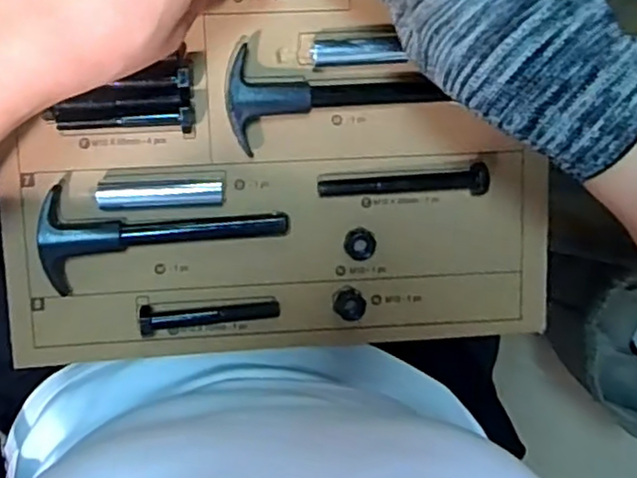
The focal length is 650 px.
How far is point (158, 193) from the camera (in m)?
0.343
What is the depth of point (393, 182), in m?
0.346
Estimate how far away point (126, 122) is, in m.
0.337
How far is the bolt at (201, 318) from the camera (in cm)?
35.9
